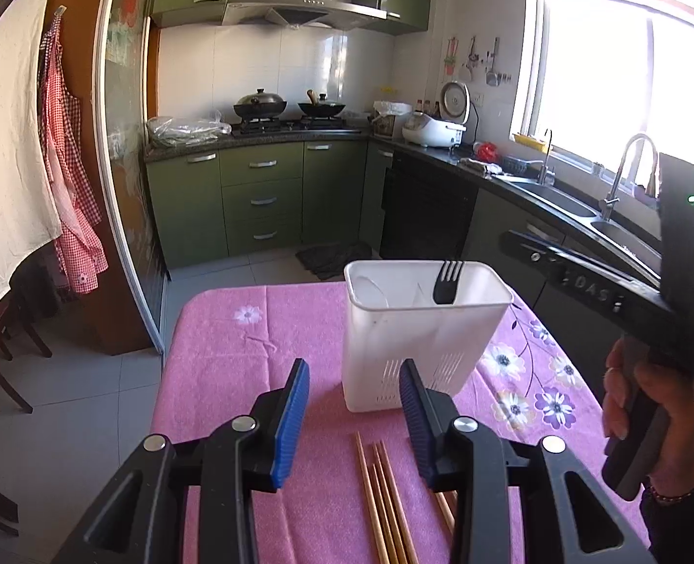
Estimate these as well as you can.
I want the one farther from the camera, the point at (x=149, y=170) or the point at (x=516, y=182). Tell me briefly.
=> I think the point at (x=149, y=170).
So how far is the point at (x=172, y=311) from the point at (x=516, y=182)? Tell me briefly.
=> Just about 1.79 m.
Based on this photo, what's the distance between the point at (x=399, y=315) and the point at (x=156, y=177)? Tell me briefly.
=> Roughly 1.58 m in a straight line.
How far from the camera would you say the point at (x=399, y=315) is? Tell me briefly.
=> The point at (x=399, y=315) sits about 0.22 m away.
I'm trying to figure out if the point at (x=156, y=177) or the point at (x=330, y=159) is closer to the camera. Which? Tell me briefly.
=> The point at (x=156, y=177), by the look of it.
